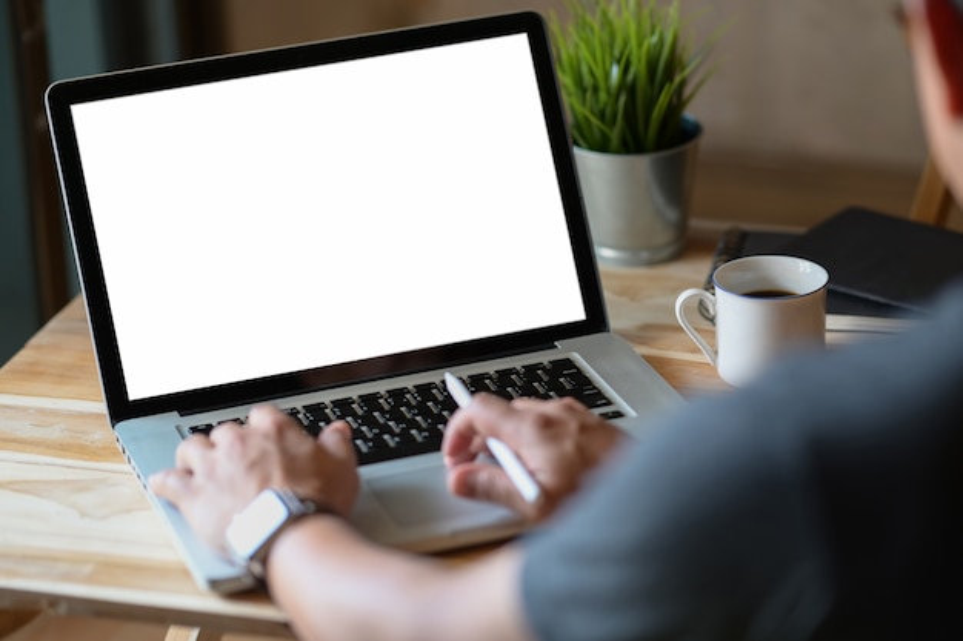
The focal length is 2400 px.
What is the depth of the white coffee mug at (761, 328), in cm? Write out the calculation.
Edge pixels: (675, 314), (826, 314)
Actual size: about 8.4 cm
Size in pixels = 826 - 675 = 151 px
Distance from the camera = focal length * actual size / size in pixels = 2400 * 8.4 / 151 = 133.5 cm
